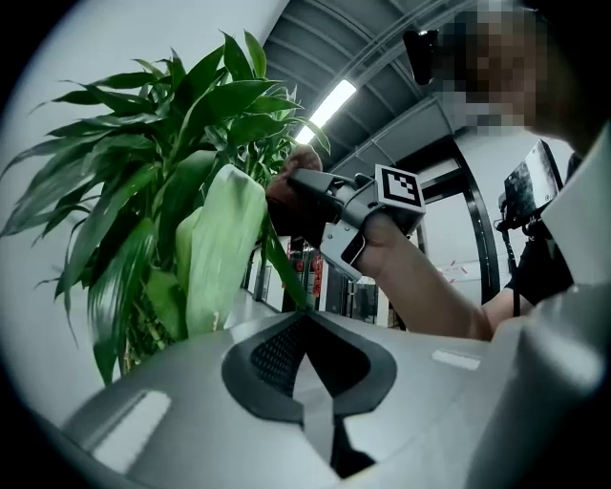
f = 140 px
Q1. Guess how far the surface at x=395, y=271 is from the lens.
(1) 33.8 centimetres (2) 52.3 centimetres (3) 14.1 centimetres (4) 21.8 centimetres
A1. (3)

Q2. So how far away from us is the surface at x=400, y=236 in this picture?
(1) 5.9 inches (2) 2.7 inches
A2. (1)

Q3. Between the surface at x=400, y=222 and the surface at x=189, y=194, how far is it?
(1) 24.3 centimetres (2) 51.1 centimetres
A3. (1)

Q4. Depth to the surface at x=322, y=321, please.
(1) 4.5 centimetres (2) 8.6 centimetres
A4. (2)

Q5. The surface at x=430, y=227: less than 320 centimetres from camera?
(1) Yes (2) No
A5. (1)

